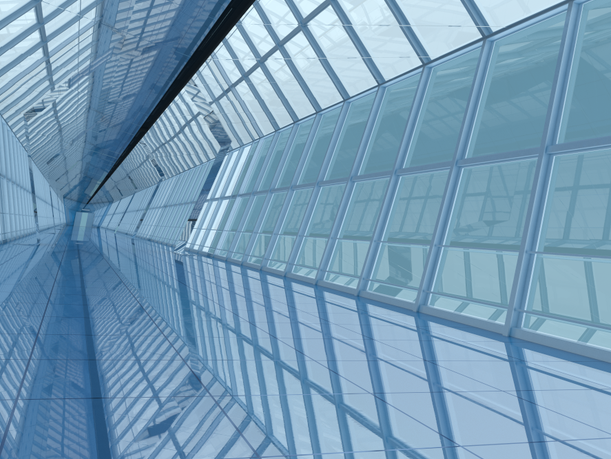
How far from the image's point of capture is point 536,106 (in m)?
46.4

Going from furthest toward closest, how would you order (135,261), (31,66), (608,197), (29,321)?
(608,197) → (135,261) → (31,66) → (29,321)

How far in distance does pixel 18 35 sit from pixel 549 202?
43.0m

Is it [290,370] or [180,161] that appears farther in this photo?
[180,161]

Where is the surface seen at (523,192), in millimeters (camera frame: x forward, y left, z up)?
(44903, -16476, 2694)

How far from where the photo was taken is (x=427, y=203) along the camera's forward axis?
1541 inches

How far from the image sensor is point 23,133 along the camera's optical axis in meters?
20.3

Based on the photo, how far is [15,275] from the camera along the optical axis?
9.91m

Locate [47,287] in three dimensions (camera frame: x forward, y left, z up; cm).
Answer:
(863, 351, -72)

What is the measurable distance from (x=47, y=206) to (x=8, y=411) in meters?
38.2

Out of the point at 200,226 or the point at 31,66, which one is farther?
the point at 200,226

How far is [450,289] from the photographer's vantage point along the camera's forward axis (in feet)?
132

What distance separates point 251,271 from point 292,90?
4997 mm

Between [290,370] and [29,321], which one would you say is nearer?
[290,370]

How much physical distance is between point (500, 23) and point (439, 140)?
32950mm

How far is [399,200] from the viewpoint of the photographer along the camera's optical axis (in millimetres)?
37379

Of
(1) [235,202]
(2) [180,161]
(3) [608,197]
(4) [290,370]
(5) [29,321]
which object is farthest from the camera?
(3) [608,197]

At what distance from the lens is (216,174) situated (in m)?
22.9

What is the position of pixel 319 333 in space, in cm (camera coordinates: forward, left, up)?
(638, -15, -98)

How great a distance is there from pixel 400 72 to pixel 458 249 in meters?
30.2

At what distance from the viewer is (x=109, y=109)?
50.7ft

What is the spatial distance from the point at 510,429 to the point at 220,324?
11.5 feet

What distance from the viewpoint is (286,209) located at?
16.9m
